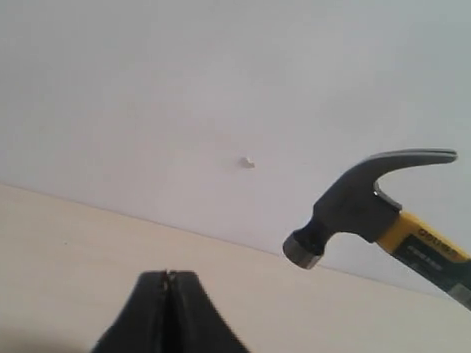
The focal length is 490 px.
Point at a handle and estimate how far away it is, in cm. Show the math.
Position in the image: (410, 240)
Opposite edges: (431, 282), (456, 247)
Apparent span = √((456 - 431)² + (282 - 247)²) = 43 px
Real span ≈ 2.3 cm
Distance = focal length · real span / apparent span = 490 · 2.3 / 43 = 26.2 cm
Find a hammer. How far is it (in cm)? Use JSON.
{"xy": [354, 207], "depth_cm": 29.4}
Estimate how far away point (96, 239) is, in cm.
63.4
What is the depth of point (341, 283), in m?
0.718
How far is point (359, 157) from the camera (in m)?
0.663
